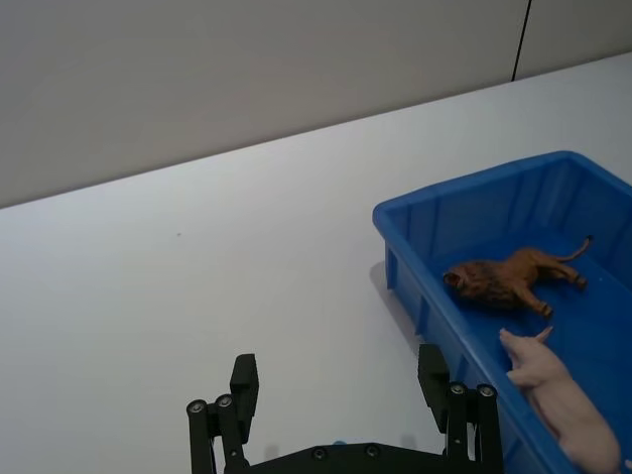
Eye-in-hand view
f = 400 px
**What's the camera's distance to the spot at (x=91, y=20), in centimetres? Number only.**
36.8

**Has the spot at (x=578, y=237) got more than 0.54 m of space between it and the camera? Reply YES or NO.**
NO

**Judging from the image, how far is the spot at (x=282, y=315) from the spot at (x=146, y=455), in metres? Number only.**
0.124

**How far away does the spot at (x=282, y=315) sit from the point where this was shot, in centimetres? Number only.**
30.6

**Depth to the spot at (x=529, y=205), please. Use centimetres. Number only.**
32.2

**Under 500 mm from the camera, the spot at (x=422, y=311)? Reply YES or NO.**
YES

